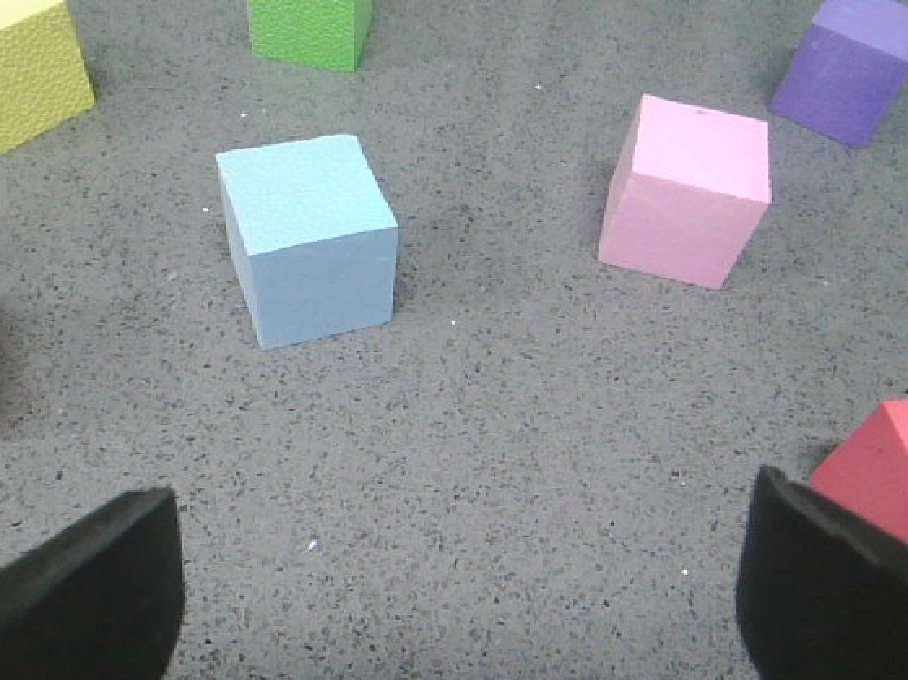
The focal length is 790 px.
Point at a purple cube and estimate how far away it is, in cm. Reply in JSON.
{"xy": [861, 47], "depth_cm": 44.1}
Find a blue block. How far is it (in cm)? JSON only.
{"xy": [309, 219], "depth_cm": 31.0}
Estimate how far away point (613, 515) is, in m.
0.32
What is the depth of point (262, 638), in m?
0.27
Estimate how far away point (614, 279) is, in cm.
39.3
